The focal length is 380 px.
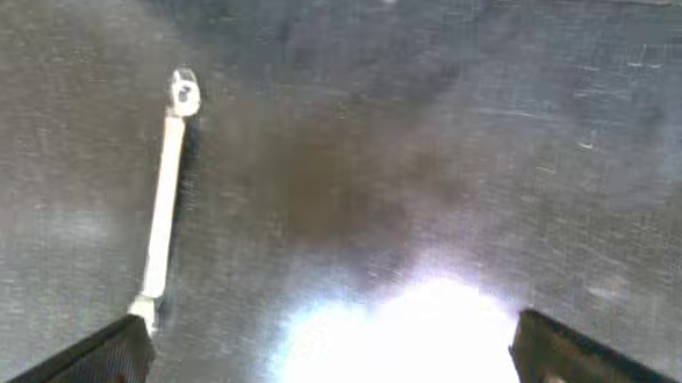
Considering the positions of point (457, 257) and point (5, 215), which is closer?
point (457, 257)

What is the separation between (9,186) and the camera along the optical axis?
0.956 ft

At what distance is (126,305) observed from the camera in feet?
0.901

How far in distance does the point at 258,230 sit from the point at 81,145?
0.163m

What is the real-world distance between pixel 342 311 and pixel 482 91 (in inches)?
7.36

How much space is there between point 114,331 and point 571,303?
10.62 inches

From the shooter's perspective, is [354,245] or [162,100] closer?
[354,245]

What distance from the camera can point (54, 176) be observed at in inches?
11.42

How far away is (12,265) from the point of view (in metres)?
0.283

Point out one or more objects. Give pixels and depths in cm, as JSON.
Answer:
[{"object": "silver wrench", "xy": [167, 197], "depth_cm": 27.5}]

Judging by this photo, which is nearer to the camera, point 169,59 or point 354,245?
point 354,245

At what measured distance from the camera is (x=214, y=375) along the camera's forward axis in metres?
0.264

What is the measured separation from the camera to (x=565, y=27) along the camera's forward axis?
281mm

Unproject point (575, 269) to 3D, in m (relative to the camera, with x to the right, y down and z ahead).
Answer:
(0.156, 0.053, 0.256)

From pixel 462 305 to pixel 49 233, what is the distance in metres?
0.318

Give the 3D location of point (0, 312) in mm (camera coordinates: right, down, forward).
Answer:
(-269, 96, 280)

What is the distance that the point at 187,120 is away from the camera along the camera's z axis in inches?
11.36

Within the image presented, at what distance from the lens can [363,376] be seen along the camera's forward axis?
25.7 centimetres
